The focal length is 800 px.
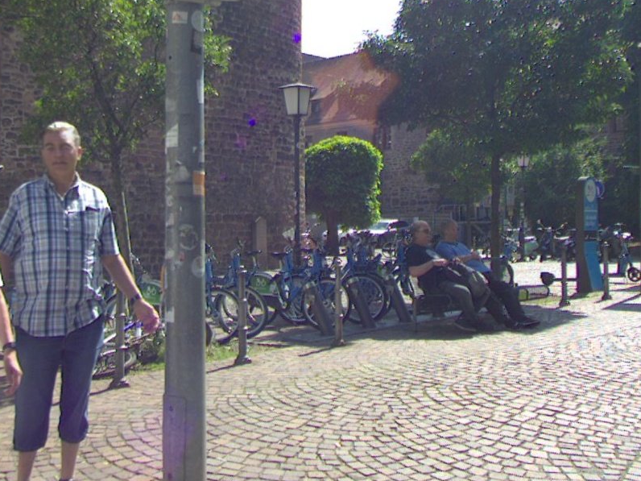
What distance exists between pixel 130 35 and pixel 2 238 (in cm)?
454

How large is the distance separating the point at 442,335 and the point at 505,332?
745mm

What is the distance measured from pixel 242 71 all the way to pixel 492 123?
32.7 ft

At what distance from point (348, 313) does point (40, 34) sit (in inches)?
191

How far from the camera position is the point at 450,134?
14.6 metres

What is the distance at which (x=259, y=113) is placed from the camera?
21.8 metres

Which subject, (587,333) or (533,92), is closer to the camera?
(587,333)

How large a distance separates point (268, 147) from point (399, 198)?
40518 mm

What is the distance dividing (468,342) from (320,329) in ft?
6.12

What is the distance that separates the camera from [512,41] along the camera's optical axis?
1323 cm

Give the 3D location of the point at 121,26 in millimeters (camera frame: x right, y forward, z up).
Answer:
(-1866, 7260, 1938)

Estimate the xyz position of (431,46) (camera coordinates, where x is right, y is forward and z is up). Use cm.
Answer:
(170, 1293, 295)

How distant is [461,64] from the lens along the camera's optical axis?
1302 cm

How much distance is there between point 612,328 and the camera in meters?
9.70

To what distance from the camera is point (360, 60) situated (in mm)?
15048

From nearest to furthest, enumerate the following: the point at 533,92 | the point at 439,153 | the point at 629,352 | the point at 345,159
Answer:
the point at 629,352 → the point at 533,92 → the point at 439,153 → the point at 345,159

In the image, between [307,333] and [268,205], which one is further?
[268,205]

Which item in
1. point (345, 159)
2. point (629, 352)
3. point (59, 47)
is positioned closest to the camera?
point (59, 47)

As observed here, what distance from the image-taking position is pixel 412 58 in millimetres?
13925

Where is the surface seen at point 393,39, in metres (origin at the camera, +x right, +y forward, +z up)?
(1.21, 14.05, 3.35)

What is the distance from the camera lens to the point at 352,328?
385 inches

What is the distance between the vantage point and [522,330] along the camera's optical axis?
372 inches

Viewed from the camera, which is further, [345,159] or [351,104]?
[345,159]
